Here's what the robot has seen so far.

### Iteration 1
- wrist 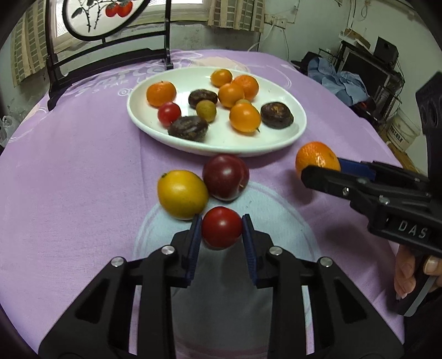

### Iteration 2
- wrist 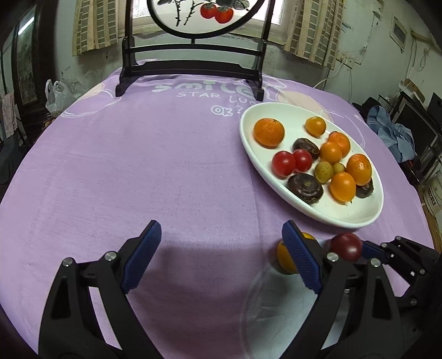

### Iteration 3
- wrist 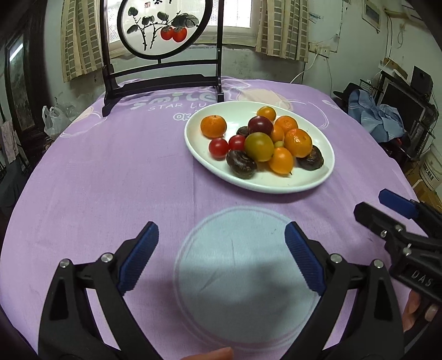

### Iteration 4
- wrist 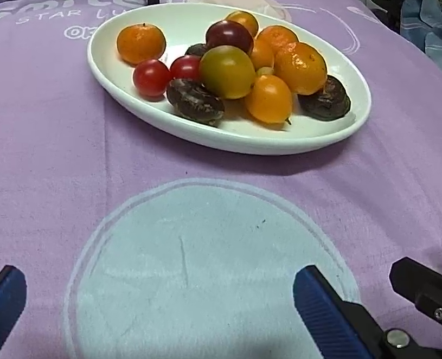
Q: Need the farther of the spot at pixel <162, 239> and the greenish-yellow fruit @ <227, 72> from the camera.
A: the greenish-yellow fruit @ <227, 72>
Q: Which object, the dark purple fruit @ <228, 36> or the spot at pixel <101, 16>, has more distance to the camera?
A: the spot at pixel <101, 16>
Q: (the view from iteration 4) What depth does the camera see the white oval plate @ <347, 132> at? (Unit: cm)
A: 21.8 cm
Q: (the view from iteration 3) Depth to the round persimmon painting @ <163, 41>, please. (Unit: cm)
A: 33.2 cm
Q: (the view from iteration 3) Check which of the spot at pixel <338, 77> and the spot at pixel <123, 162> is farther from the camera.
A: the spot at pixel <338, 77>
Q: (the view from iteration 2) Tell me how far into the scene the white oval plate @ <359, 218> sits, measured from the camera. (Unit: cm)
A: 15.4 cm
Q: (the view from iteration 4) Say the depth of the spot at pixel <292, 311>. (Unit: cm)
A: 16.2 cm
